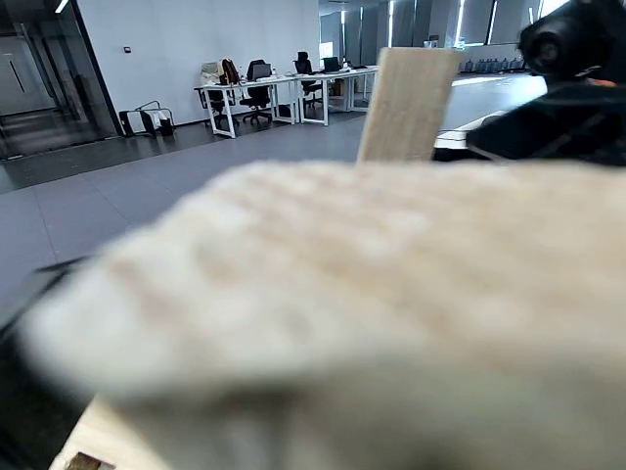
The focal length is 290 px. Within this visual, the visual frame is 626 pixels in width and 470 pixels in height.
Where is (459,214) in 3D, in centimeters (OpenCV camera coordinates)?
(3.2, -0.7, 6.3)

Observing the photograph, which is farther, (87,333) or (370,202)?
(370,202)

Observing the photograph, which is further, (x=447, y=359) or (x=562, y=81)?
(x=562, y=81)

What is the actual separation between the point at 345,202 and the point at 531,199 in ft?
0.150

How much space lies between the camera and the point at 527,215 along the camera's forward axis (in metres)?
0.065

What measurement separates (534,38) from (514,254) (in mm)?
147

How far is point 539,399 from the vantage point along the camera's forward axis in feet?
0.148

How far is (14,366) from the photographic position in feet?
0.151

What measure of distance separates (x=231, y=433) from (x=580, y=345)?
0.056 metres

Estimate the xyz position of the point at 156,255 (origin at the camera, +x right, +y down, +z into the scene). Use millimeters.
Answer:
(-26, 1, 51)

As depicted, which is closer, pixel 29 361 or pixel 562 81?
pixel 29 361

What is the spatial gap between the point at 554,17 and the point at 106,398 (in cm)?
19.7

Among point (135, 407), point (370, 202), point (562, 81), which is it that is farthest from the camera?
point (562, 81)

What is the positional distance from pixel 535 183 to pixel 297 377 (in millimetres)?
77

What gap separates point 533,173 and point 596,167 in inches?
1.84

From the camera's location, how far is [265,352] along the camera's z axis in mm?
36

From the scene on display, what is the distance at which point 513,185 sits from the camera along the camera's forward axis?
75 millimetres

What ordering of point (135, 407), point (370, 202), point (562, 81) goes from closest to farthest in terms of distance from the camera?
1. point (135, 407)
2. point (370, 202)
3. point (562, 81)

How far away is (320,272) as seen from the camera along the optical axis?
4.4cm

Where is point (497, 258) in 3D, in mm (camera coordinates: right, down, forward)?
(28, 1, 44)

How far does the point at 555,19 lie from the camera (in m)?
0.124

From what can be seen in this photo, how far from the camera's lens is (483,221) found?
0.210 feet

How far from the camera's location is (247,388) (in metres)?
0.035
